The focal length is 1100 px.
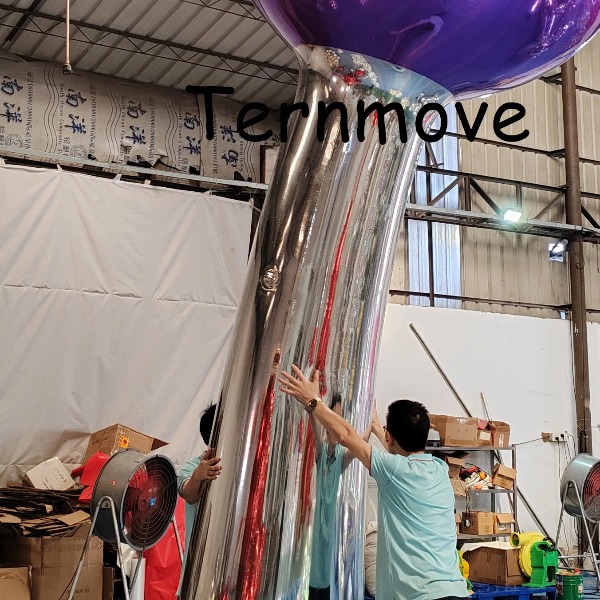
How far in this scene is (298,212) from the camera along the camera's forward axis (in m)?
3.47

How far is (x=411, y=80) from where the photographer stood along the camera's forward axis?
3217 millimetres

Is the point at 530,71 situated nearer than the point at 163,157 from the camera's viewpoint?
Yes

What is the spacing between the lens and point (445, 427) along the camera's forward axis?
1293 centimetres

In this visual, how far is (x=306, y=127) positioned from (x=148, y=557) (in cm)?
672

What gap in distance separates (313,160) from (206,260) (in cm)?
937

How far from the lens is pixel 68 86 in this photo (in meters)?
14.2

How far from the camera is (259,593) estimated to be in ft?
11.1

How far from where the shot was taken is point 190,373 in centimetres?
1237

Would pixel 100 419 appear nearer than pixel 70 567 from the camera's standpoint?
No

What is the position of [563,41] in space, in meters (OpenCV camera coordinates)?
(0.70, -0.69, 2.85)

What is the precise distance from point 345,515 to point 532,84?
13693mm

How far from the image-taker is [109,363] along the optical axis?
11.9m

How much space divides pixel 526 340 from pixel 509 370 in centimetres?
55

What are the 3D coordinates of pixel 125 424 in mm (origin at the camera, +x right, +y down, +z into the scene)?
(-1812, 1297, 11858)

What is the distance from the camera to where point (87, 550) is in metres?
8.94

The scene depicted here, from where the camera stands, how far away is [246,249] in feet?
43.2

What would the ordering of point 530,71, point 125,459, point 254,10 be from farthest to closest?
point 254,10, point 125,459, point 530,71

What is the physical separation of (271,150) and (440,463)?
10918 millimetres

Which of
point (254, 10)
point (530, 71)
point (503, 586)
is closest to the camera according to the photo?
point (530, 71)

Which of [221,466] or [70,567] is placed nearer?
[221,466]

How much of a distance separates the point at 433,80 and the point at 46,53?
11.6m

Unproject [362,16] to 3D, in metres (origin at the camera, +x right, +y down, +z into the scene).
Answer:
(0.16, -0.75, 2.85)
